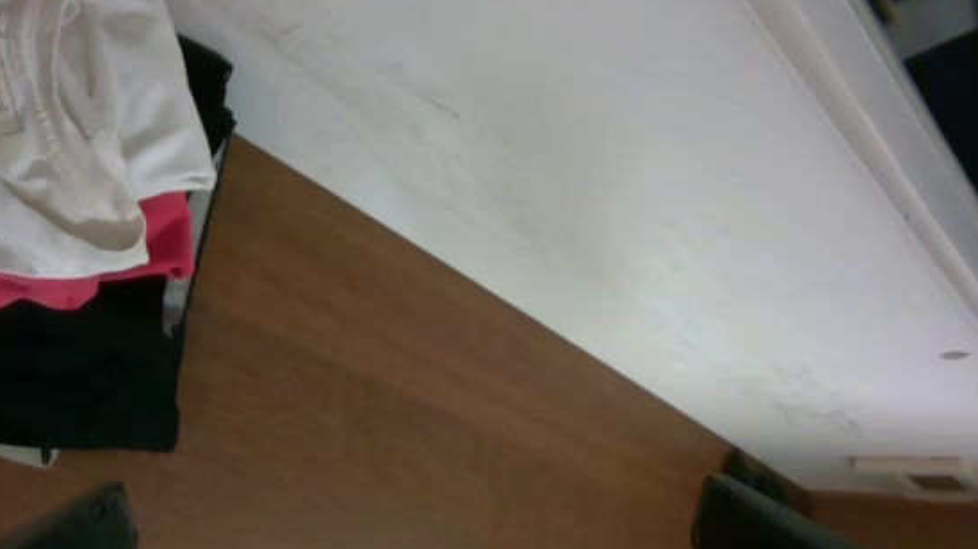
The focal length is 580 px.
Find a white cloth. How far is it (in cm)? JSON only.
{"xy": [22, 118], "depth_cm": 28.5}
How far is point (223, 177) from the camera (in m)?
0.49
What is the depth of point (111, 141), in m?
0.31
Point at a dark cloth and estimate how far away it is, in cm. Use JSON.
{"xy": [31, 375], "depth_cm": 33.8}
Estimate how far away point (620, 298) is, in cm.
60.4
